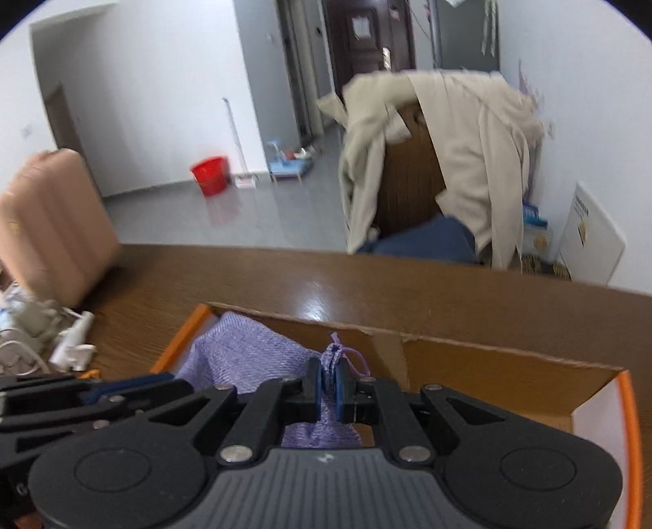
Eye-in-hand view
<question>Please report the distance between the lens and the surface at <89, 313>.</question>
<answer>33.3 cm or so.</answer>
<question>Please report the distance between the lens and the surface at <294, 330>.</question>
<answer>21.7 cm or so.</answer>
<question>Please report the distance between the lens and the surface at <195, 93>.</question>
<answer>203.6 cm or so.</answer>
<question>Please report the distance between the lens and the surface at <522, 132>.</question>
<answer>54.2 cm or so.</answer>
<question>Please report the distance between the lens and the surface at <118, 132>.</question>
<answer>243.9 cm or so.</answer>
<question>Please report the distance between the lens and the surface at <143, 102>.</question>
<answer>214.8 cm or so.</answer>
